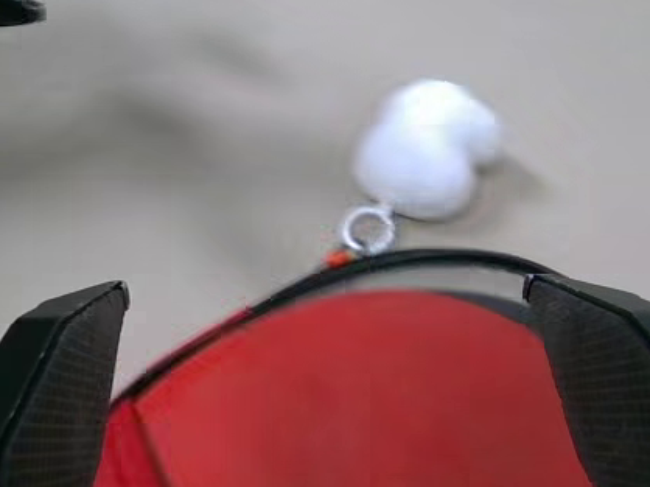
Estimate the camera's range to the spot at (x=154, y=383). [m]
Roughly 0.204m from the viewpoint.
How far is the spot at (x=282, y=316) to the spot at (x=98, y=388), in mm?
The distance is about 136mm.
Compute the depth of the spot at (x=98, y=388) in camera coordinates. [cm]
That's 8.5cm.
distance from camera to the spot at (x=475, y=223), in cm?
About 26.7cm.
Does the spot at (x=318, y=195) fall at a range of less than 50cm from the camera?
Yes
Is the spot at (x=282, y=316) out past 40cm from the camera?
No
